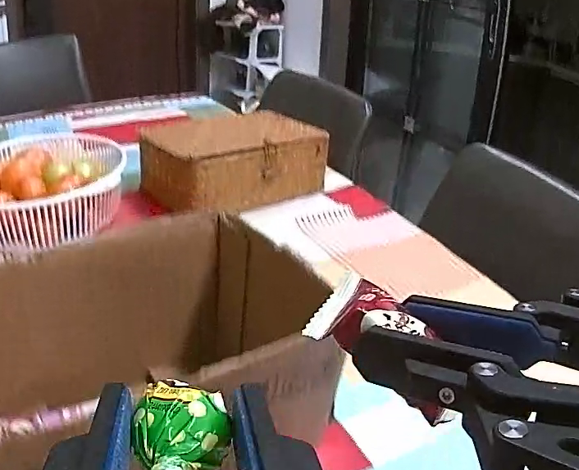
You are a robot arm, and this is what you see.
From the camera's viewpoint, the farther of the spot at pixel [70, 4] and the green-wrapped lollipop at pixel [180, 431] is the spot at pixel [70, 4].
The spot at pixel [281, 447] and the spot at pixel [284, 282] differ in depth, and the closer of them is the spot at pixel [281, 447].
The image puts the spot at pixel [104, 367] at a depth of 0.361 metres.
